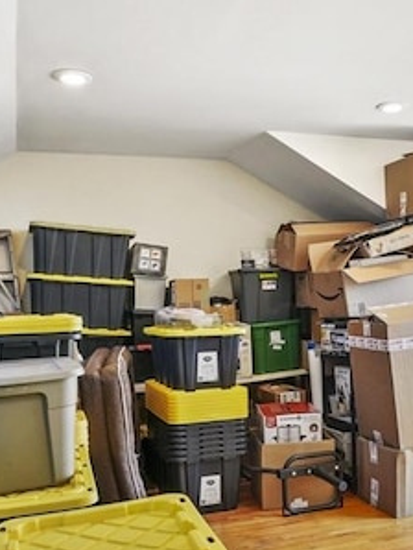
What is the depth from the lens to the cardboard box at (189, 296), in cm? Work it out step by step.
Opposite edges: (168, 294), (210, 294)
Physical size across the view ~ 29.1 cm
Size in the image = 210 - 168 = 42 px
Focal length ~ 590 px
Depth = focal length * physical size / size in the image = 590 * 29.1 / 42 = 408.8 cm
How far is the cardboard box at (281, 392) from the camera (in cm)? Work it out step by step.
Opposite edges: (254, 393), (306, 393)
Physical size across the view ~ 34.7 cm
Size in the image = 306 - 254 = 52 px
Depth = focal length * physical size / size in the image = 590 * 34.7 / 52 = 393.7 cm
